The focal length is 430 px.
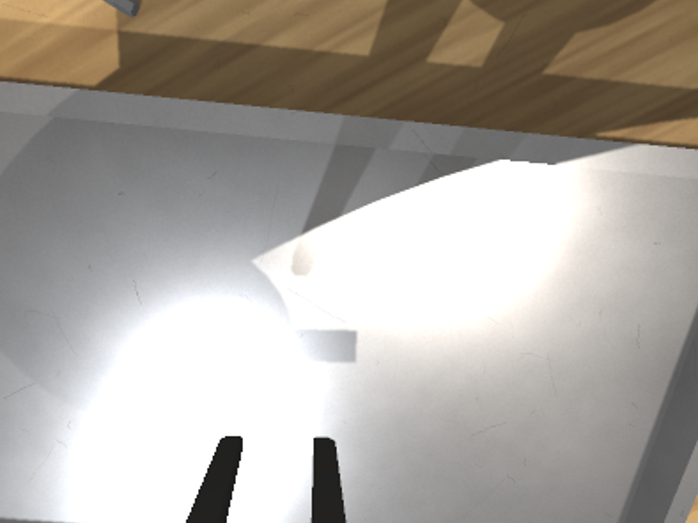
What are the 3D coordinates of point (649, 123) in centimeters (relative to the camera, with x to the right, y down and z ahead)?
(9.5, -4.4, 14.2)

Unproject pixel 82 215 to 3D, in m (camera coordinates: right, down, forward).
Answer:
(-0.089, -0.015, 0.138)

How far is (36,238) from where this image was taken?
0.139 m

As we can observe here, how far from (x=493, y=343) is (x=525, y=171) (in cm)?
6.1

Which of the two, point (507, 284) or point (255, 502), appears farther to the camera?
point (255, 502)

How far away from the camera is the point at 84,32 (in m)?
0.125

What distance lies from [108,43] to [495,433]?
0.191 m

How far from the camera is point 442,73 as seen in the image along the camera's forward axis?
0.440 feet

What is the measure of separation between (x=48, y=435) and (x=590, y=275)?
210mm

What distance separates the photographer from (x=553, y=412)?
16.9cm

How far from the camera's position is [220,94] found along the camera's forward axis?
0.132m

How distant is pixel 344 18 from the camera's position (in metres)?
0.128

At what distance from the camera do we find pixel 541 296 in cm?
15.4

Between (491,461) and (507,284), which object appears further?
(491,461)

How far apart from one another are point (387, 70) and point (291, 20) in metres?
0.032

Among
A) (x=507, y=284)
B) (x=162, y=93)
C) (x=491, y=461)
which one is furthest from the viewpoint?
(x=491, y=461)

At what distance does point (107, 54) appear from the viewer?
12.7 centimetres
